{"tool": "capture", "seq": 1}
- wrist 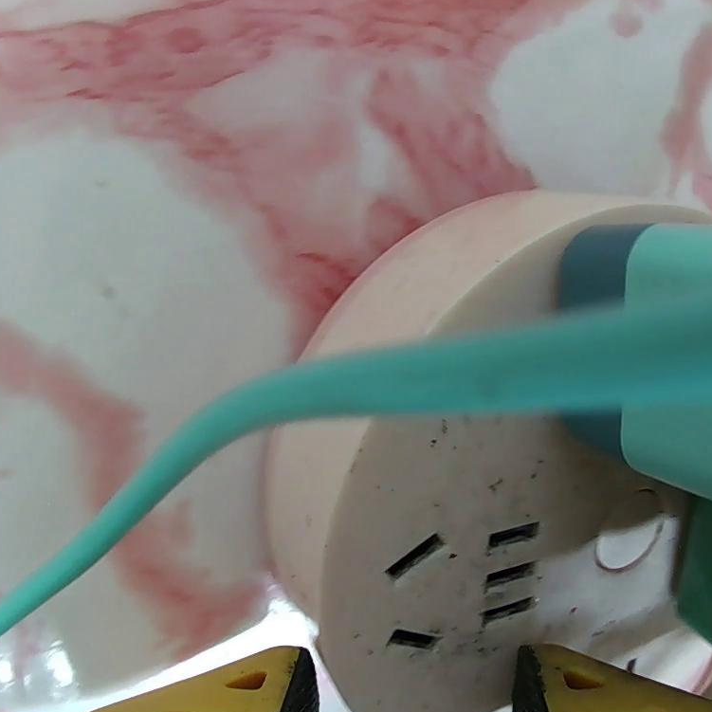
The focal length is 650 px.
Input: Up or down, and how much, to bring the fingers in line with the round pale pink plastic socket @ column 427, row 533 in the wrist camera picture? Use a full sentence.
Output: In end-effector coordinates, the vertical delta from the gripper's pointing axis to the round pale pink plastic socket @ column 427, row 533 is 0.027 m up.
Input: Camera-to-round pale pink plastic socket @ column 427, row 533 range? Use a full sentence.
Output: The camera is separated from the round pale pink plastic socket @ column 427, row 533 by 0.079 m.
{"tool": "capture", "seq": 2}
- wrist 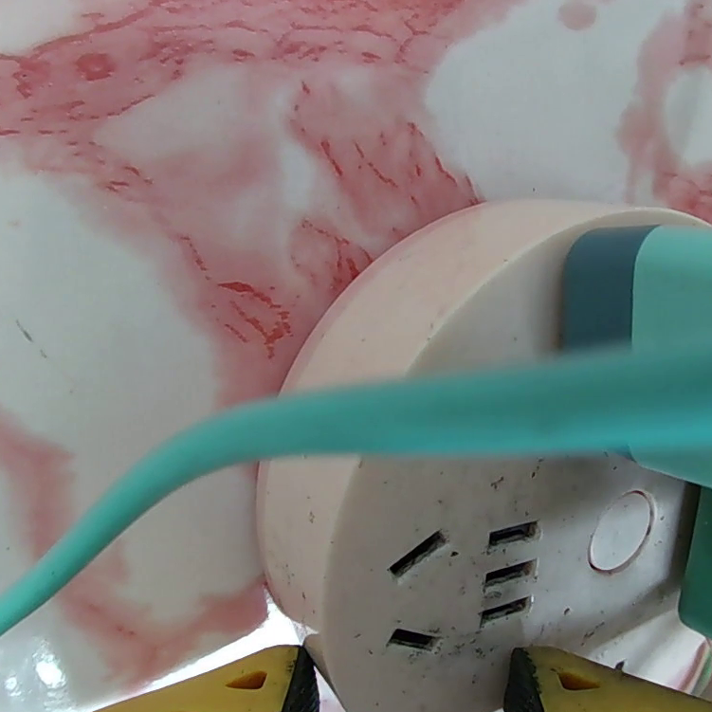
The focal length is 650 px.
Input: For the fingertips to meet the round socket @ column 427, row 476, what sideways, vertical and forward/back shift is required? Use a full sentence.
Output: To bring the fingertips to the round socket @ column 427, row 476, the gripper must move 0.008 m right, 0.035 m up and 0.000 m back.
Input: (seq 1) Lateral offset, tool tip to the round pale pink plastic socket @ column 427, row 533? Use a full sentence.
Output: Relative to the jaws, the side-to-side position of the round pale pink plastic socket @ column 427, row 533 is 0.008 m right.
